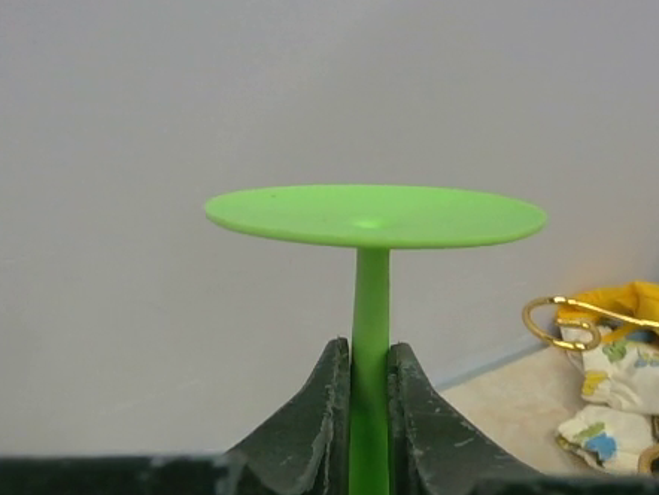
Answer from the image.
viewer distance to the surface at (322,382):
4.5 inches
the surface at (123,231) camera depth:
16.0 inches
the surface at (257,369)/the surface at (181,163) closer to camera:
the surface at (181,163)
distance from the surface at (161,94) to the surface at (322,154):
5.0 inches
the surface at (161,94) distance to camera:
14.8 inches
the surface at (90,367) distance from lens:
17.5 inches
